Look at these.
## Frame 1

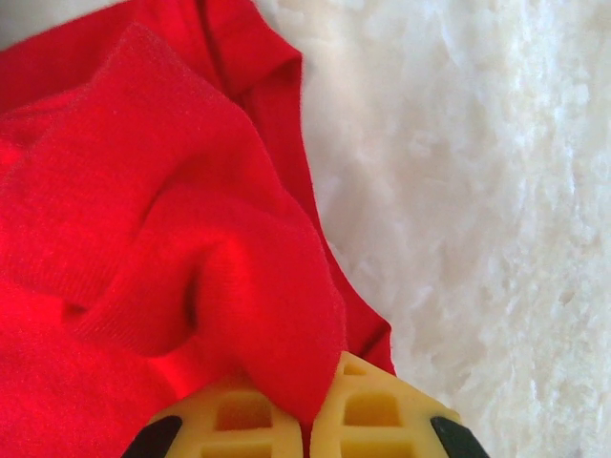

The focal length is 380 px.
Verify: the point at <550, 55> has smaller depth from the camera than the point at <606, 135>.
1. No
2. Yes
2.
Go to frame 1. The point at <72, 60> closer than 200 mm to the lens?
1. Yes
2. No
1.
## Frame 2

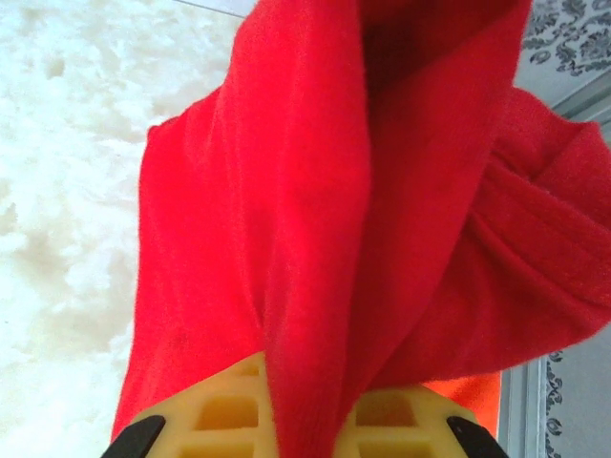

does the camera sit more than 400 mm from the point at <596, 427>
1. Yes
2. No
2.
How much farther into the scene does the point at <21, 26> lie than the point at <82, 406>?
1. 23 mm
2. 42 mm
2.
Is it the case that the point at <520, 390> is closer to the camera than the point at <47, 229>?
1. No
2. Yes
1.
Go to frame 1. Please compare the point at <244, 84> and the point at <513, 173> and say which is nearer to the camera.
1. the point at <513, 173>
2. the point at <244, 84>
2.
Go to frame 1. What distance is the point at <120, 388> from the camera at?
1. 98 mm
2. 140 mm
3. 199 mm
2.
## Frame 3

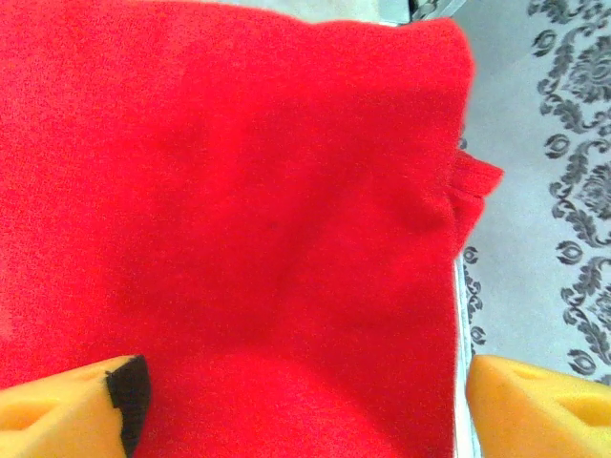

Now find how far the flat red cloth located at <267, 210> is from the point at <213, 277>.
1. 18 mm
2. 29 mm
2.
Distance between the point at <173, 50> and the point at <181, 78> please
10 mm
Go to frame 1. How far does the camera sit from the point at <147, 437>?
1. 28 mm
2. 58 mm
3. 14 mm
2.
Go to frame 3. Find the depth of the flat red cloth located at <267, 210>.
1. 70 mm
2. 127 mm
2.
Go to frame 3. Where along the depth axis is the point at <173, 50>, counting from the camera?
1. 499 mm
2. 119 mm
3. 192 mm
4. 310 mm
2.
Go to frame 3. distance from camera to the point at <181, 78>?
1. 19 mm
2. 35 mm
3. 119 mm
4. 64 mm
3.
